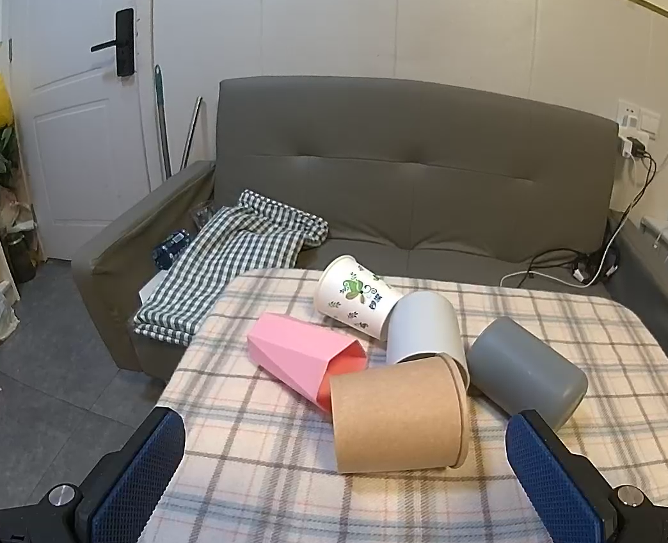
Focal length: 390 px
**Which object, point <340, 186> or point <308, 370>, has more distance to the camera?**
point <340, 186>

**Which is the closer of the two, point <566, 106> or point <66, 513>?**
point <66, 513>

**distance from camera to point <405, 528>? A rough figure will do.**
227 mm

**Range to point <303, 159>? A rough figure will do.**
1056 mm

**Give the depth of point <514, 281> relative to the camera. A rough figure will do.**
911 mm

